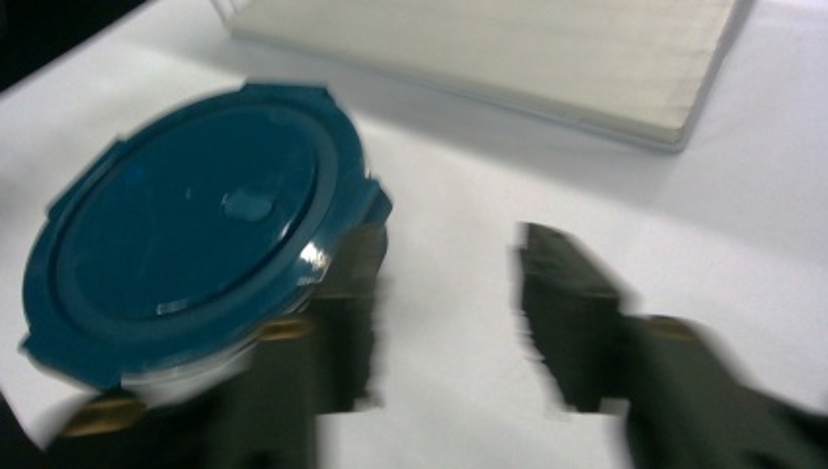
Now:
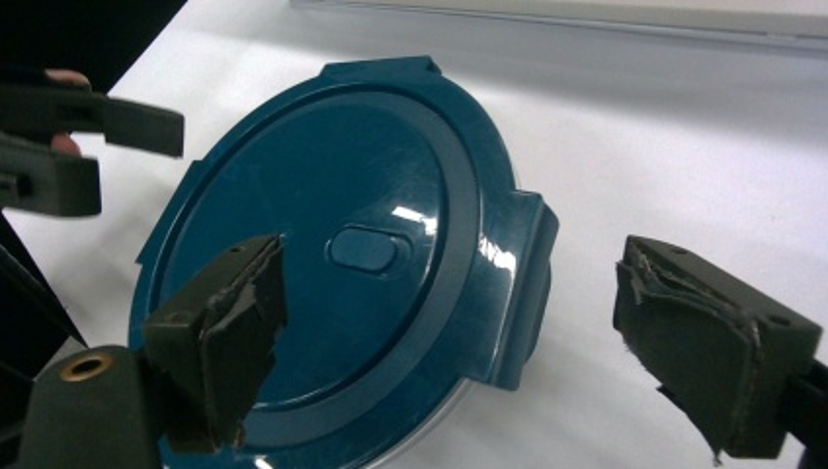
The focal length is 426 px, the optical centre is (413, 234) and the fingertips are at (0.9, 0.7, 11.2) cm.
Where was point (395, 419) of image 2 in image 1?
[249, 314]
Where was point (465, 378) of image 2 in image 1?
[304, 287]
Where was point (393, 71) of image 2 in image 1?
[297, 95]
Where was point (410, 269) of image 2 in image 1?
[280, 222]
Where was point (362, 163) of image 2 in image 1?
[259, 151]
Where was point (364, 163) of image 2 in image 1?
[260, 152]
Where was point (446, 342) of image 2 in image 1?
[295, 265]
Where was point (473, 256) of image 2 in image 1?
[325, 215]
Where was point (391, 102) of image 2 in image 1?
[290, 115]
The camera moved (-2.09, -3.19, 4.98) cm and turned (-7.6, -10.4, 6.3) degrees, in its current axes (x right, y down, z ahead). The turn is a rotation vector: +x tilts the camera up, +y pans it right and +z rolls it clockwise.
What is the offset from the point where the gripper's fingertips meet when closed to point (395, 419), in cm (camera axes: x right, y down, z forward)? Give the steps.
In image 1: (249, 314)
Lens distortion: small
Corrected for the turn = (249, 314) rotated by (7.6, 10.4, -6.3) degrees = (341, 266)
Disparity in y = 266 − 419 = -153 px
Pixels from centre = 266 − 234 = 32 px
Depth = (focal length × move down − pixels from centre × move ahead) ÷ disparity = (426 × (-3.19) − 32 × 4.98) ÷ (-153) = (-1358.94 − 159.36) ÷ (-153) = -1518.3 ÷ (-153) = 9.9 cm
Right of the camera = (x − centre x) × depth ÷ focal length = (395 − 413) × 9.9 ÷ 426 = -0.4 cm
Down from the camera = (y − centre y) × depth ÷ focal length = (419 − 234) × 9.9 ÷ 426 = 4.3 cm
From the fingertips = (right, down, depth) − fingertips = (-0.4, 4.3, 9.9) − (0.9, 0.7, 11.2) = (-1.3, 3.6, -1.3) cm
Would closing now pinch that exact spot? no
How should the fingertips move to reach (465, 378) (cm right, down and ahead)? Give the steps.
In image 1: (304, 287)
Lens distortion: small
Corrected for the turn = (304, 287) rotated by (7.6, 10.4, -6.3) degrees = (387, 237)
Disparity in y = 237 − 378 = -141 px
Pixels from centre = 237 − 234 = 3 px
Depth = (focal length × move down − pixels from centre × move ahead) ÷ disparity = (426 × (-3.19) − 3 × 4.98) ÷ (-141) = (-1358.94 − 14.94) ÷ (-141) = -1373.88 ÷ (-141) = 9.7 cm
Right of the camera = (x − centre x) × depth ÷ focal length = (465 − 413) × 9.7 ÷ 426 = 1.2 cm
Down from the camera = (y − centre y) × depth ÷ focal length = (378 − 234) × 9.7 ÷ 426 = 3.3 cm
From the fingertips = (right, down, depth) − fingertips = (1.2, 3.3, 9.7) − (0.9, 0.7, 11.2) = (0.3, 2.6, -1.5) cm
Would closing now pinch that exact spot? no
